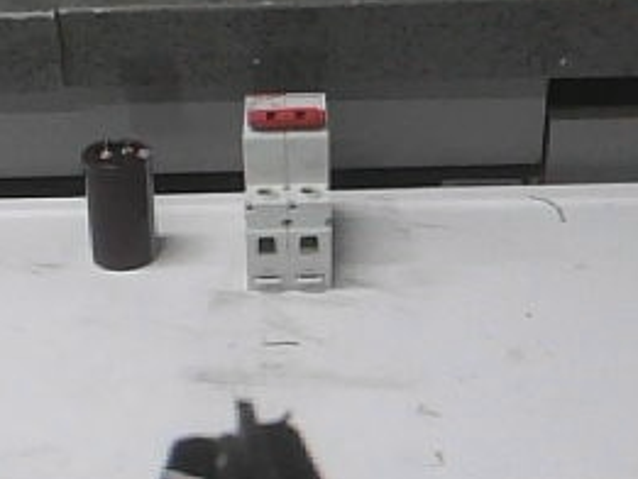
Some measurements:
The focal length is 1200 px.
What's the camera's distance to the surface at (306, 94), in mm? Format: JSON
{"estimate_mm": 520}

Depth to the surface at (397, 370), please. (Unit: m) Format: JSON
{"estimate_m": 0.457}

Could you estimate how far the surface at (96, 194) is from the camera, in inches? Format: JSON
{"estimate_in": 20.0}

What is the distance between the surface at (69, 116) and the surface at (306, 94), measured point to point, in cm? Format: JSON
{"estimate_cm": 13.2}

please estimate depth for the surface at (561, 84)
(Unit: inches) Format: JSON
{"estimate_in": 23.0}

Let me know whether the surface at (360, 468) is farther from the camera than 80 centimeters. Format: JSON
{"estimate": false}

